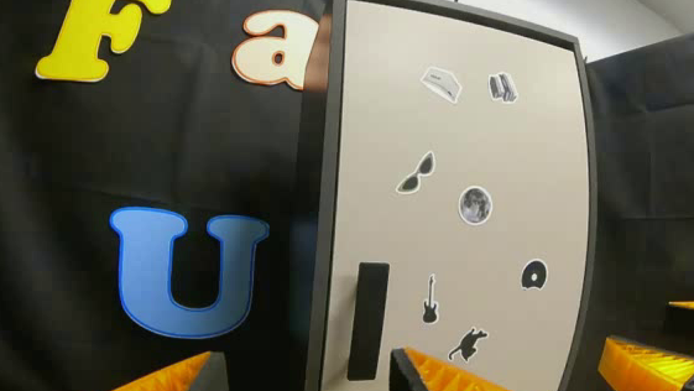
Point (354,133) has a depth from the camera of 16 inches.
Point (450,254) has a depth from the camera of 17 inches.
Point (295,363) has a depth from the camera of 18 inches.
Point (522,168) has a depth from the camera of 18 inches.
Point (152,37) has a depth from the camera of 29 inches.
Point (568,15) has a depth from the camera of 51 inches.
